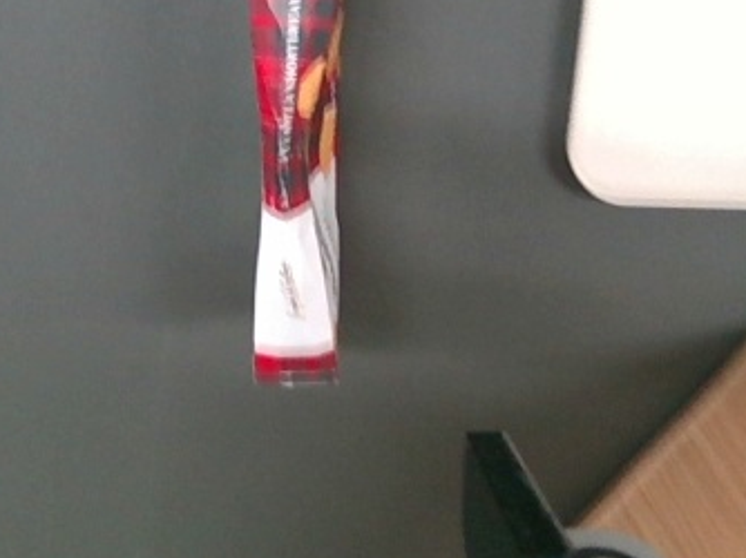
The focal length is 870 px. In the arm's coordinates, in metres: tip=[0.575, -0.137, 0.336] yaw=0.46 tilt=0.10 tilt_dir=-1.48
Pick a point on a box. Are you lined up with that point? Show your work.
Box: pixel (298, 155)
Where the gripper would land: (256, 149)
Error right in the picture ≈ 0.018 m
Error up in the picture ≈ -0.001 m
Picture right, in the arm's axes = (cos(yaw), sin(yaw)) = (cos(0.46), sin(0.46)) = (0.896, 0.444)
Picture up, in the arm's axes = (-sin(yaw), cos(yaw)) = (-0.444, 0.896)
Move = error right · picture right + error up · picture up = 0.018 · (0.896, 0.444) + (-0.001) · (-0.444, 0.896) = (0.017, 0.007) m
Goal = tip + move = (0.575, -0.137) + (0.017, 0.007) = (0.592, -0.130) m
Distance to move = √(0.017² + 0.007²) = 0.018 m
Lined up (within 0.02 m)? 0.018 < 0.02, so yes
